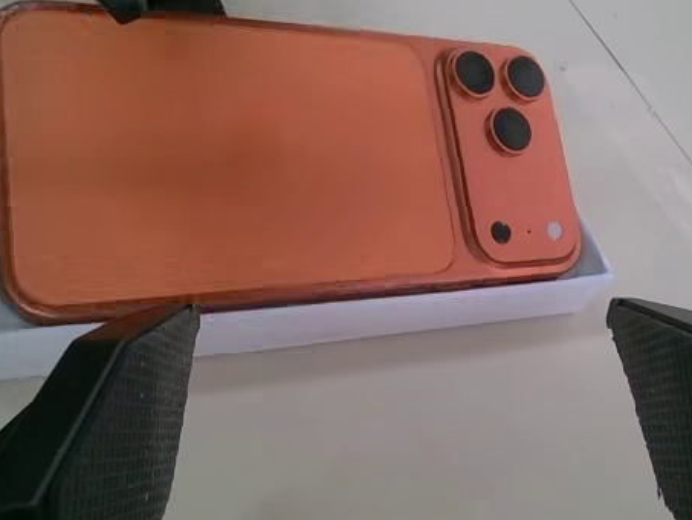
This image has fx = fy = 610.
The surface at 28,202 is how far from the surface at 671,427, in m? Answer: 0.132
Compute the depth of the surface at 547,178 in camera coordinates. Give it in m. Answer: 0.198
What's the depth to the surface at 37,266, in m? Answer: 0.131
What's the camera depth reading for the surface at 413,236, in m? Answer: 0.172
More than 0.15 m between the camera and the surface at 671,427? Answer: No.
